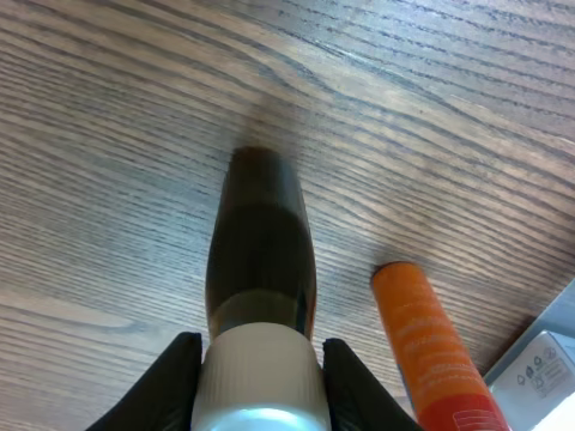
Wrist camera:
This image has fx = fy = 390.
Point (258, 139) and point (10, 55): distance? A rough figure will do. Use a full sentence. -> The real-world distance between point (258, 139) and point (10, 55) is approximately 0.10 m.
Determine the distance from point (58, 68) to point (223, 44). A rough figure will do. Tell me briefly. -> Straight-line distance, point (58, 68) to point (223, 44): 0.07 m.
Point (10, 55) is how far from the camera? A rough figure will do. Use a full sentence. -> The distance from the camera to point (10, 55) is 0.14 m.
In the actual world, point (422, 302) is how far from point (570, 183)? A rough figure will do. Use a full sentence. -> The vector from point (422, 302) to point (570, 183) has a length of 0.08 m.
How far does point (570, 183) lie from the point of view of this shot? A rough figure will do. Use a full sentence. -> Point (570, 183) lies at roughly 0.18 m from the camera.
Which is the far one, point (223, 44) or point (422, 302)? Use a full sentence. -> For point (223, 44) versus point (422, 302), the deeper object is point (422, 302).
point (258, 139) further from lens than point (42, 352)
Write 1 for yes and 0 for no. -> 0
